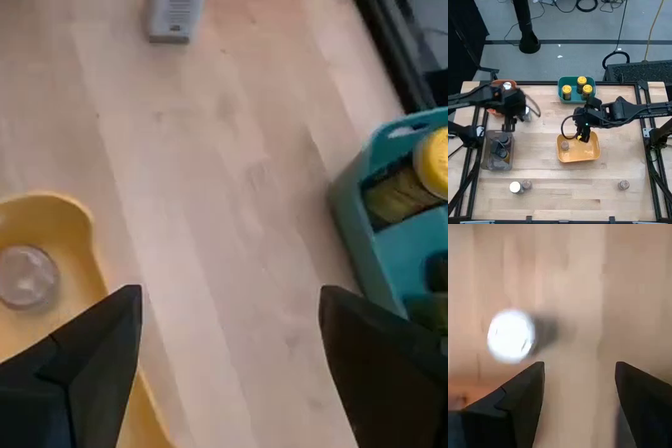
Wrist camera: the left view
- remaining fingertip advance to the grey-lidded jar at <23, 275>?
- Projected onto the approach axis, the distance from the fingertips to the grey-lidded jar at <23, 275> comes to 11.7cm.
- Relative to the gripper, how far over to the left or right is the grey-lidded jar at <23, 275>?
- The lateral offset of the grey-lidded jar at <23, 275> from the gripper fingertips is 10.9cm to the left.
